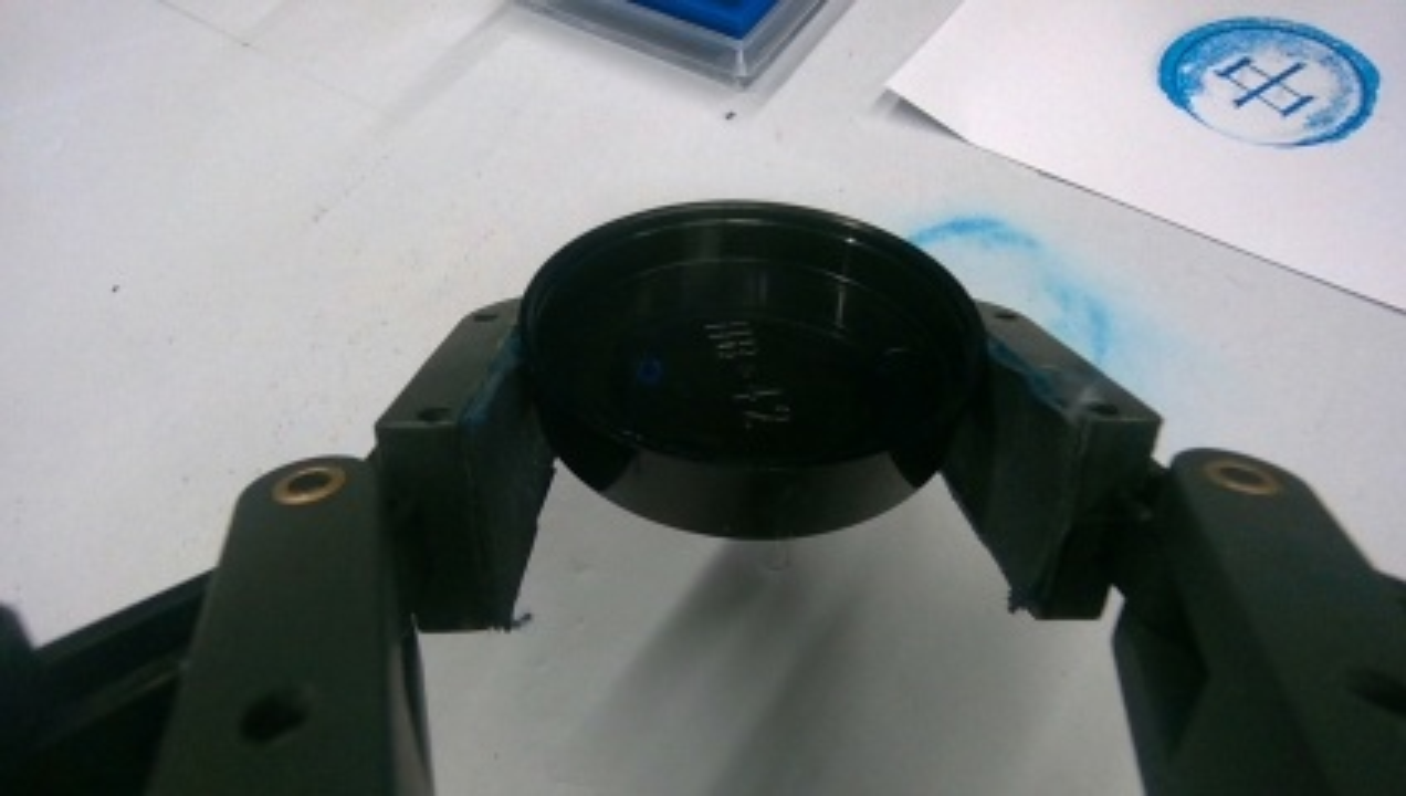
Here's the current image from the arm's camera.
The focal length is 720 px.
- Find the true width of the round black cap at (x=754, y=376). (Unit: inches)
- 1.9 in
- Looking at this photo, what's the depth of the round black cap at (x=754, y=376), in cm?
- 9.3 cm
